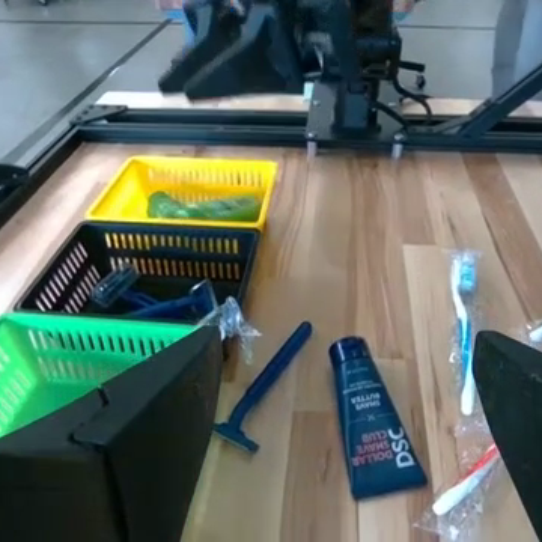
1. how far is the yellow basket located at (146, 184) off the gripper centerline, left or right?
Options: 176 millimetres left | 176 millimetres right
176 millimetres left
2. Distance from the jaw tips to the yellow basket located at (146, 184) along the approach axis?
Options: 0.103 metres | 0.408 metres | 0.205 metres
0.408 metres
